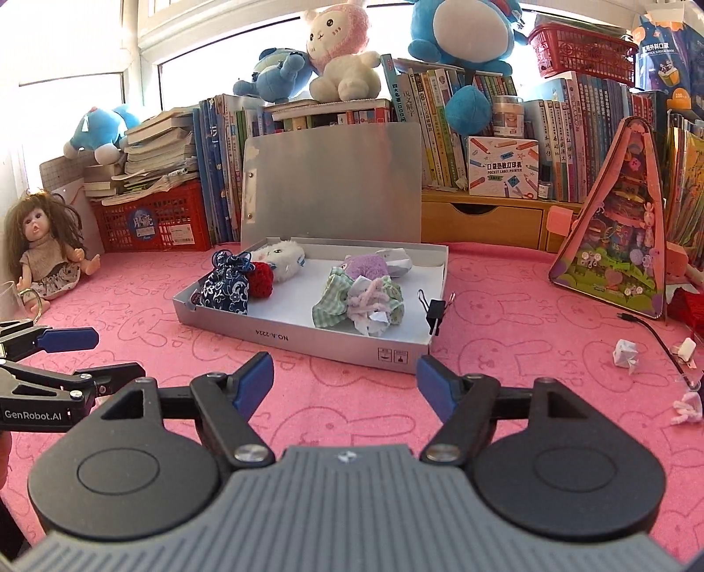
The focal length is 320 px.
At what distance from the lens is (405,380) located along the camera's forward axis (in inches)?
10.67

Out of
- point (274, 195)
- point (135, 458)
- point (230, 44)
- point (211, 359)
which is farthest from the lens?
point (230, 44)

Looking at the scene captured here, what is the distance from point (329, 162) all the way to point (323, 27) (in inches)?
11.56

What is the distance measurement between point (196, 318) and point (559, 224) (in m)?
0.49

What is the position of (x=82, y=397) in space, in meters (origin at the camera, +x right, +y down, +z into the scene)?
(-0.140, 0.062, 0.121)

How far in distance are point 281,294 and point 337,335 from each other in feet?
0.52

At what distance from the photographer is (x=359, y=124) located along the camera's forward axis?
0.48m

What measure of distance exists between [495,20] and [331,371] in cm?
61.3

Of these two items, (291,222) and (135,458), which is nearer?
(135,458)

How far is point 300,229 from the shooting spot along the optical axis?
54.6cm

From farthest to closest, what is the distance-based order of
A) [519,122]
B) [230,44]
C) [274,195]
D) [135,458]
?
[230,44] → [274,195] → [519,122] → [135,458]

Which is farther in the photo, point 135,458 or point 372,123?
point 372,123

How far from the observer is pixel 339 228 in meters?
0.53

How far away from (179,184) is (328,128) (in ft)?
0.93

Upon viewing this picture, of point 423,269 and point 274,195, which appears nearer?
point 423,269

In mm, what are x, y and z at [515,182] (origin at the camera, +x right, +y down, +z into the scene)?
(265, -153, 455)

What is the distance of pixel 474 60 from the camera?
17.69 inches

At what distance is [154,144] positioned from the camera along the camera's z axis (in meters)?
0.54

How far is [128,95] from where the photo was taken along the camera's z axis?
0.69 meters

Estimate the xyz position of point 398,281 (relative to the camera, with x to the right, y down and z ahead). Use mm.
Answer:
(66, 2, 424)

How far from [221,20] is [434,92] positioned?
1.948ft

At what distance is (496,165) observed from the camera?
45.4 cm

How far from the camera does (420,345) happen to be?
259mm
